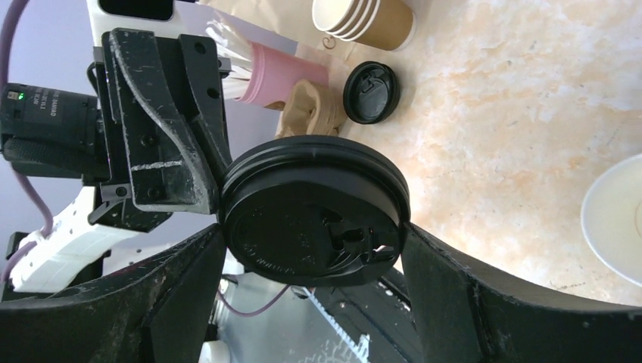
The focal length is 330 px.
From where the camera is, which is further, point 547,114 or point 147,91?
point 547,114

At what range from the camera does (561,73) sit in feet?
1.047

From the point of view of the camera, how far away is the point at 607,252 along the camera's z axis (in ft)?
0.708

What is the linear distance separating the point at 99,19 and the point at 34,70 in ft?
1.757

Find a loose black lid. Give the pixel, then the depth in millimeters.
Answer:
(370, 92), 498 millimeters

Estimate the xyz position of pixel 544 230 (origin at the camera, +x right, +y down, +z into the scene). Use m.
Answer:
(0.221, 0.046, 0.321)

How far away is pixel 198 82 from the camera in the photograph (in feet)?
0.611

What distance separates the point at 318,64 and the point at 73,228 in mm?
482

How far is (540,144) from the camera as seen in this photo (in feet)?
1.079

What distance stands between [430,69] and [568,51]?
0.525 feet

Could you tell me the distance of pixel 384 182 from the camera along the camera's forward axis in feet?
0.440

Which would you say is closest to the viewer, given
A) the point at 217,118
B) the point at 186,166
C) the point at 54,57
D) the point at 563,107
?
the point at 186,166

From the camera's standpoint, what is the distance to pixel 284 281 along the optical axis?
15.3 centimetres

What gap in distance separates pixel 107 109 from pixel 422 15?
1.399 feet

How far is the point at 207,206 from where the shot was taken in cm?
14.2

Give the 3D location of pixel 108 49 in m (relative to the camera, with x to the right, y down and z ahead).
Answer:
(-0.112, -0.070, 0.170)

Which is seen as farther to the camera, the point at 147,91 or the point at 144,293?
the point at 147,91

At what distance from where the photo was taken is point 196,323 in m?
0.111
